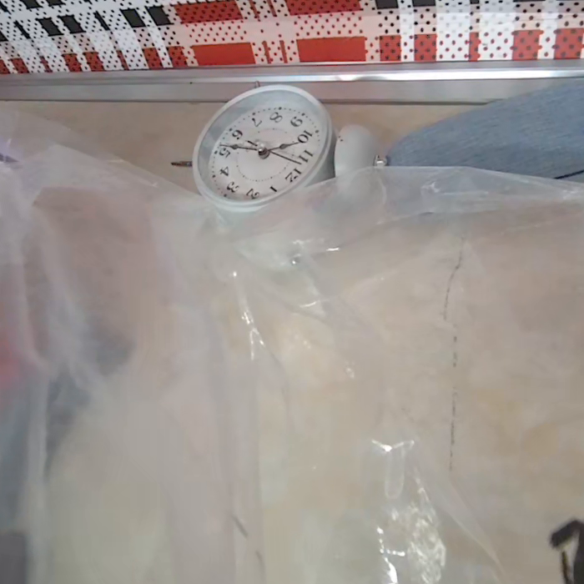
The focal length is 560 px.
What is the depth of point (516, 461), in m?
0.300
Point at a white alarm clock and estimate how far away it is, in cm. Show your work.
Pixel: (265, 145)
Opposite edges: (193, 174), (329, 117)
Span in pixels = sqrt((329 - 193)^2 + (174 - 117)^2) = 147 px
Physical span ≈ 10.6 cm
Distance = focal length * physical span / span in pixels = 560 * 10.6 / 147 = 40.4 cm
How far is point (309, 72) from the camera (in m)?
0.530
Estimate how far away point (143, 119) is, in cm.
54.2
